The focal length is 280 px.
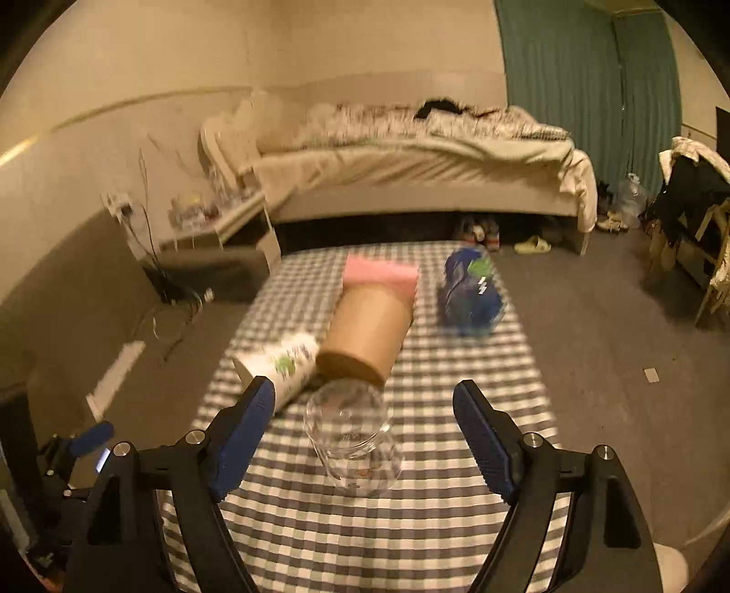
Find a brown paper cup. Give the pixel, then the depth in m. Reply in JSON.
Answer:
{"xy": [365, 335], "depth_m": 0.258}

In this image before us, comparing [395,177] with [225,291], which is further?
[395,177]

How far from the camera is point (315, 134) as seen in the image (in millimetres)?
1352

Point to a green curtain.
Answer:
[569,68]

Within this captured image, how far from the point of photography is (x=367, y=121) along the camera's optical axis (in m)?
1.552

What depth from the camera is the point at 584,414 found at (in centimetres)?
64.8

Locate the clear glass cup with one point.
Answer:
(353, 440)

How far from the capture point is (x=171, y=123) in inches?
36.65

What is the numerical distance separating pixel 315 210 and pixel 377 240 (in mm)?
444

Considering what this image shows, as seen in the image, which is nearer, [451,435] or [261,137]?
[451,435]

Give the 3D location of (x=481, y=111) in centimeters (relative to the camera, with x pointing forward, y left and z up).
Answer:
(154.8, -83.9, 141.0)

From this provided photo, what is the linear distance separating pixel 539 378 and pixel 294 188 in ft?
4.670

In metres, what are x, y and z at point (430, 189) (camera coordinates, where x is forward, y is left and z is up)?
(1.266, -0.317, 0.568)

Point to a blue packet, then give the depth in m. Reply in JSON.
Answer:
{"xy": [470, 296], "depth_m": 0.310}

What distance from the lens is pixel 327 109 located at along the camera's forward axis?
64.95 inches

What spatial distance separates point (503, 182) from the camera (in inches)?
46.17

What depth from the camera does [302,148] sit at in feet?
4.425

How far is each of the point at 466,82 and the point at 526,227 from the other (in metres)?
1.652

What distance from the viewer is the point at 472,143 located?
1100 millimetres

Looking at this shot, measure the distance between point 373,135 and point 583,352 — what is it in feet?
4.492

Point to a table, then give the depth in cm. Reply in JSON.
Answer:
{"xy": [410, 538], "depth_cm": 16.7}

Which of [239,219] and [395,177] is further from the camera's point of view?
[395,177]

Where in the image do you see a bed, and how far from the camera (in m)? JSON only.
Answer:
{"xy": [410, 155], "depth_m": 1.188}
